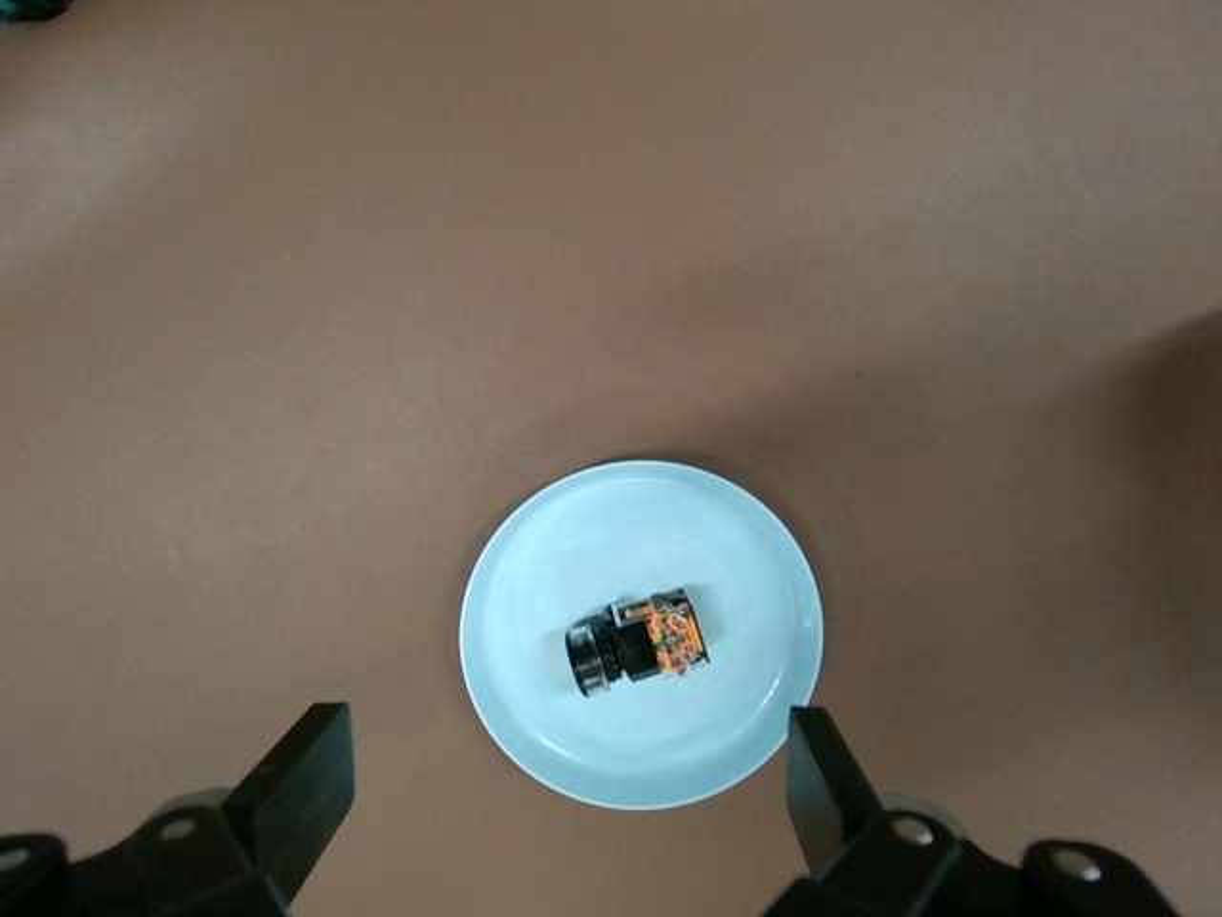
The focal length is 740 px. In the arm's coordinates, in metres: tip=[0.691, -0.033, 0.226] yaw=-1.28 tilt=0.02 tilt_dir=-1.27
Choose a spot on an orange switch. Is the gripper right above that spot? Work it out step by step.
Orange switch: at (640, 642)
Where the gripper would land: (590, 549)
Error right in the image ≈ 0.023 m
Error up in the image ≈ -0.044 m
Image right, in the arm's axes = (cos(yaw), sin(yaw)) = (cos(-1.28), sin(-1.28)) = (0.287, -0.958)
Image up, in the arm's axes = (-sin(yaw), cos(yaw)) = (0.958, 0.287)
Move = error right * image right + error up * image up = 0.023 * (0.287, -0.958) + (-0.044) * (0.958, 0.287) = (-0.036, -0.035) m
New position = tip + move = (0.691, -0.033) + (-0.036, -0.035) = (0.655, -0.068) m
Length of the move = sqrt((-0.036)^2 + (-0.035)^2) = 0.050 m
Lined up (within 0.02 m)? 0.050 >= 0.02, so no
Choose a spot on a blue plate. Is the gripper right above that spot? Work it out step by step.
Blue plate: at (552, 574)
Where the gripper would land: (590, 549)
Error right in the image ≈ -0.020 m
Error up in the image ≈ -0.013 m
Image right, in the arm's axes = (cos(yaw), sin(yaw)) = (cos(-1.28), sin(-1.28)) = (0.287, -0.958)
Image up, in the arm's axes = (-sin(yaw), cos(yaw)) = (0.958, 0.287)
Move = error right * image right + error up * image up = -0.020 * (0.287, -0.958) + (-0.013) * (0.958, 0.287) = (-0.018, 0.015) m
New position = tip + move = (0.691, -0.033) + (-0.018, 0.015) = (0.673, -0.018) m
Length of the move = sqrt((-0.018)^2 + 0.015^2) = 0.023 m
Lined up (within 0.02 m)? 0.023 >= 0.02, so no
